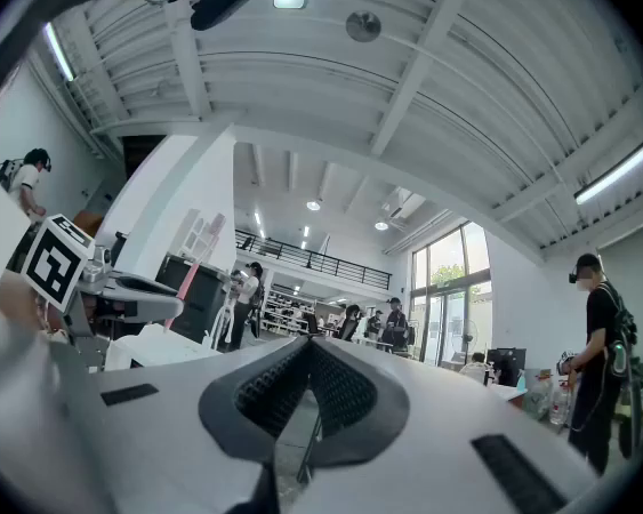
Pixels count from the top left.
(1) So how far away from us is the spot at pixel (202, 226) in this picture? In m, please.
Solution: Roughly 2.394 m from the viewpoint.
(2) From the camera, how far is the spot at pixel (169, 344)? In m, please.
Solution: 0.685 m or so.
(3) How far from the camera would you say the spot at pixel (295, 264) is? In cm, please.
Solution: Its depth is about 684.7 cm.
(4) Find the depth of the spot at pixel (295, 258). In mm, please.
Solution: It's about 7107 mm away.
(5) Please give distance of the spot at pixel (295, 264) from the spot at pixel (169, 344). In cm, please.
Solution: Roughly 616.9 cm.
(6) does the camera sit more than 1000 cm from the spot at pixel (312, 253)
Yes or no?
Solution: No
